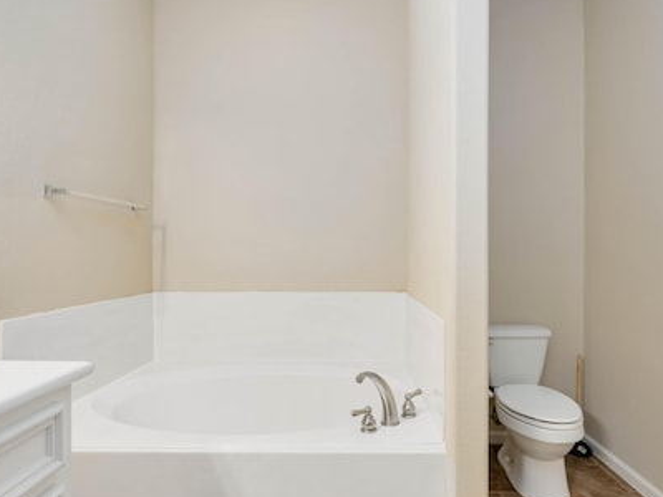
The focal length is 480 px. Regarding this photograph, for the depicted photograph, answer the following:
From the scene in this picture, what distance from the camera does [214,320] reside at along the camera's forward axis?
2.58 m

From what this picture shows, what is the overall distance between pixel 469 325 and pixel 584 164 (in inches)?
66.8

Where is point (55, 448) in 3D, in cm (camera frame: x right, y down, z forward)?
(-51, 37, 90)

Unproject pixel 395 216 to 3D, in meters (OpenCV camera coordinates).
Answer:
(0.35, -0.17, 2.60)

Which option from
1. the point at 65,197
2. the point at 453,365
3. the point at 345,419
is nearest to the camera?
the point at 453,365

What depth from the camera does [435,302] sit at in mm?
1754

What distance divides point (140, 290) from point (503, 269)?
194 cm

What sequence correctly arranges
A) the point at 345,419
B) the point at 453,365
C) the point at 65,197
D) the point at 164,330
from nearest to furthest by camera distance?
the point at 453,365 < the point at 65,197 < the point at 345,419 < the point at 164,330

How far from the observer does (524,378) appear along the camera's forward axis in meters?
2.40

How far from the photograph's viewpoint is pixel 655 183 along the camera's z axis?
2019 mm

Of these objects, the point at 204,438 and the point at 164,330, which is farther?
the point at 164,330

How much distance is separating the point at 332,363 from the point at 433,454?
1.07 meters

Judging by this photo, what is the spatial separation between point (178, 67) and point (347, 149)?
1013mm

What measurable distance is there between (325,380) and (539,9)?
7.65 ft

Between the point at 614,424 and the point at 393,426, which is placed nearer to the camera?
the point at 393,426

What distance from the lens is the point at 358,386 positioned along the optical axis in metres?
2.23

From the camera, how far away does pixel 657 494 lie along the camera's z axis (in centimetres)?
193

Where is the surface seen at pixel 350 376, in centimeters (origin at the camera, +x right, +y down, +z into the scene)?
(10, 63, 230)

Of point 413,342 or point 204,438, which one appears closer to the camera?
point 204,438

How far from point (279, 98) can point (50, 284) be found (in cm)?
148

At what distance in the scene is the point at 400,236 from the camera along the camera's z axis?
2.59 m

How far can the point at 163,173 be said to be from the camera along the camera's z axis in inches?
104

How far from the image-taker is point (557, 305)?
2.61 m
